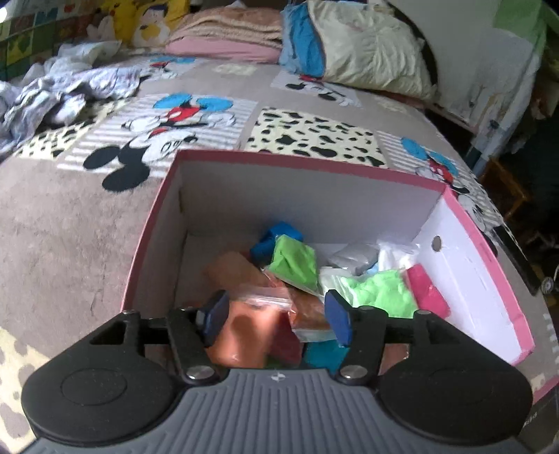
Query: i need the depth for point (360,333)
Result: 3.1 in
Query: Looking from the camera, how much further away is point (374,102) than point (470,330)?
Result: 23.1 in
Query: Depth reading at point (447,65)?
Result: 46.0 in
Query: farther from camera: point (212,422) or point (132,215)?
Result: Point (132,215)
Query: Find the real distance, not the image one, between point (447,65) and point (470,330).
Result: 70.6 in
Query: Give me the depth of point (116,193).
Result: 11.4 in
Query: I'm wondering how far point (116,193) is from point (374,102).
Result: 32.5 in
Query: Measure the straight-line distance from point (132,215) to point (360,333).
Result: 11.0 in
